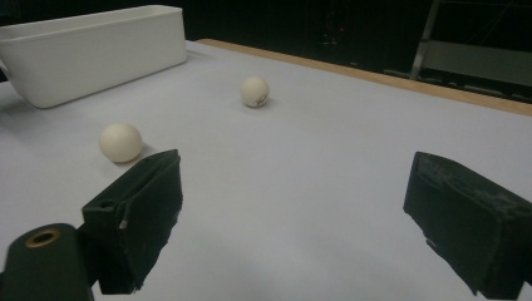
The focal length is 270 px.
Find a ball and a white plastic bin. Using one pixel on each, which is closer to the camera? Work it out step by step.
Ball: at (121, 138), depth ~ 26.0 cm
White plastic bin: at (69, 57), depth ~ 37.0 cm
Comparison: 26.0 < 37.0
Answer: ball
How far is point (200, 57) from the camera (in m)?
0.55
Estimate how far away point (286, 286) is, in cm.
17.5
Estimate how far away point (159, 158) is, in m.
0.09
